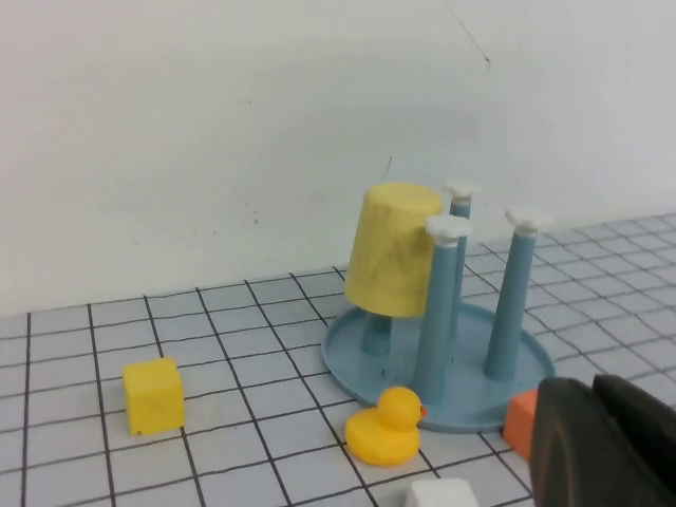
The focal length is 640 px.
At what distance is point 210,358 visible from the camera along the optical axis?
0.494 meters

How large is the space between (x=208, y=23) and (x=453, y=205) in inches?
9.42

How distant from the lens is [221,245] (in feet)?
1.933

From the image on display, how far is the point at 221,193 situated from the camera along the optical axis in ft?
1.863

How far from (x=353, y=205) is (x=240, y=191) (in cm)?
11.7

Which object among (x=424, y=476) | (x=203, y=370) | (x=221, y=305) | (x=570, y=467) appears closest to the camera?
(x=570, y=467)

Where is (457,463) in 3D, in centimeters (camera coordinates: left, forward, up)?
(-7.6, 41.3, -13.0)

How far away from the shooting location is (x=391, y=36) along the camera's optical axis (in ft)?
1.887

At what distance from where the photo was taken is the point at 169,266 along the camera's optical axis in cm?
57.6

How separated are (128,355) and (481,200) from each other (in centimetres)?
39.9

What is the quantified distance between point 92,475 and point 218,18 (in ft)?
1.134

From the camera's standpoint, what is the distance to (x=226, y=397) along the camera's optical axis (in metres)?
0.452

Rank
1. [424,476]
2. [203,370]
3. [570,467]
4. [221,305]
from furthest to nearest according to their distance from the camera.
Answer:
[221,305]
[203,370]
[424,476]
[570,467]

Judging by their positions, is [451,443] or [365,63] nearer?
[451,443]

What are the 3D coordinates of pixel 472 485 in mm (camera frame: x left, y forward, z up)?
(-81, 395, -138)

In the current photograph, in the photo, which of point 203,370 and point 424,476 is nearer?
point 424,476

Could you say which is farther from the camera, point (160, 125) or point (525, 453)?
point (160, 125)

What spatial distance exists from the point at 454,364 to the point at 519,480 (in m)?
0.117

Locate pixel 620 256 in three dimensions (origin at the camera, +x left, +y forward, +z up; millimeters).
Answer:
(-314, 724, 4)

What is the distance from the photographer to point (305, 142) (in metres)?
0.582

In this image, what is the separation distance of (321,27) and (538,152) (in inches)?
11.43

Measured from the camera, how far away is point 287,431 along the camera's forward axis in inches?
16.72

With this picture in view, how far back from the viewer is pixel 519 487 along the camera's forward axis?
39.7cm
